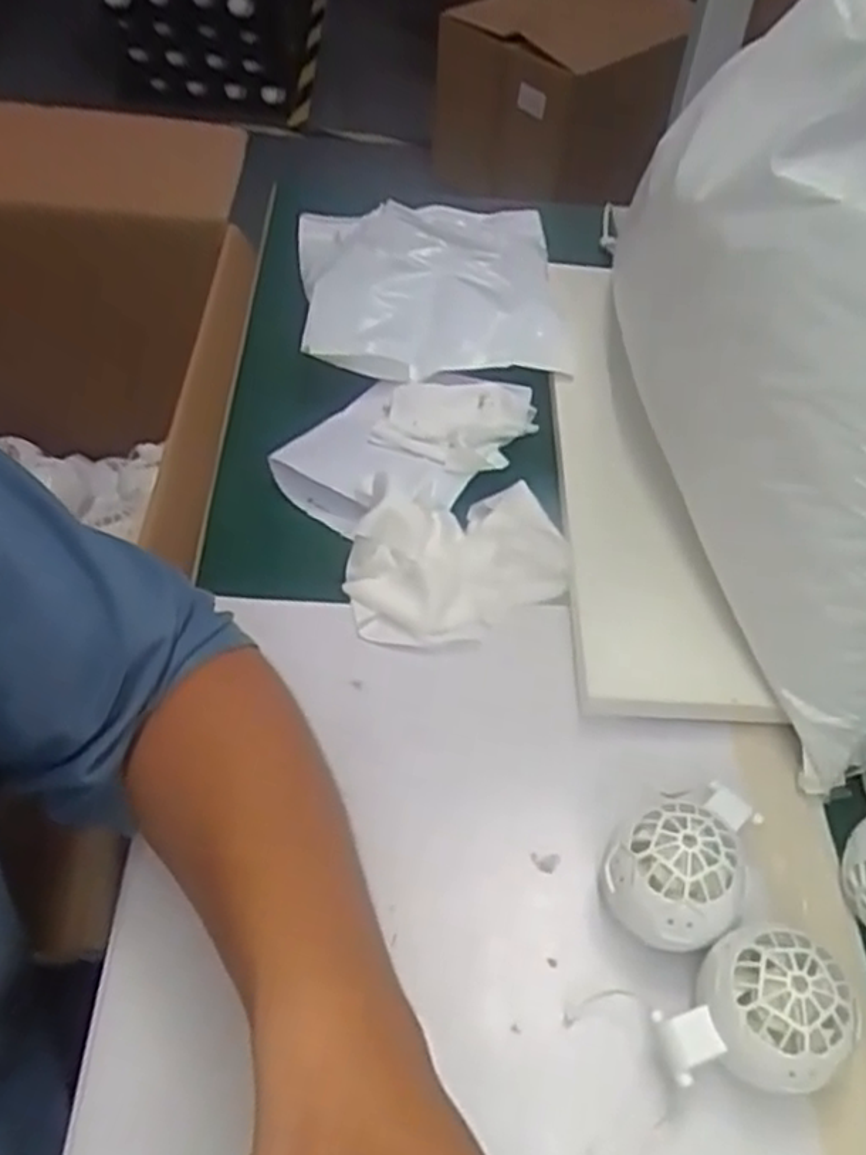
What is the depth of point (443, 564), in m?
0.530
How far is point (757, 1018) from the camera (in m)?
0.358
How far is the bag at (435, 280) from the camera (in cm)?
71.7
